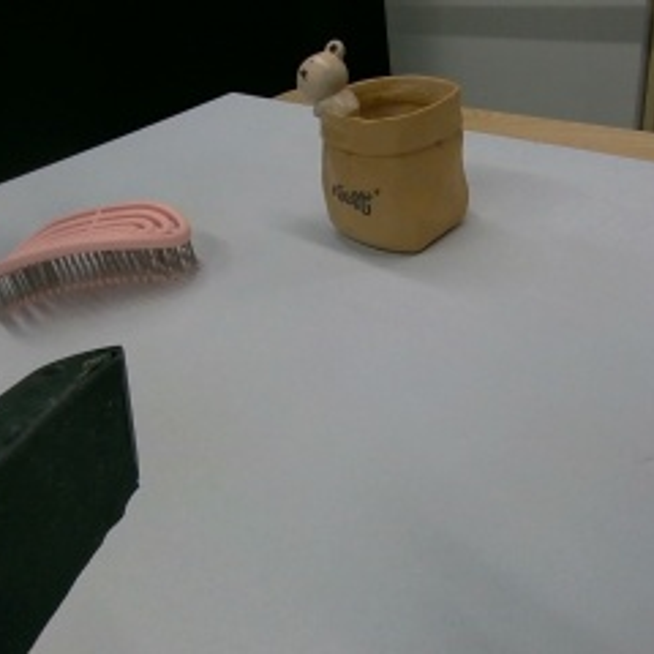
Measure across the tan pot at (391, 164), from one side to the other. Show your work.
Real size ≈ 7.5 cm
Edges: (322, 164), (461, 164)
Size in pixels = 461 − 322 = 139 px
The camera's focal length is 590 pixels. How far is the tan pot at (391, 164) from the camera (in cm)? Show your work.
Depth = focal length × real size ÷ size in pixels = 590 × 7.5 ÷ 139 = 31.8 cm
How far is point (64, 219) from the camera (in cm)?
37.0
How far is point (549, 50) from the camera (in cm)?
141.6
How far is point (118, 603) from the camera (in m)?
0.19
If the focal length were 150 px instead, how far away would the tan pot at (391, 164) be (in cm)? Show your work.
Depth = focal length × real size ÷ size in pixels = 150 × 7.5 ÷ 139 = 8.1 cm
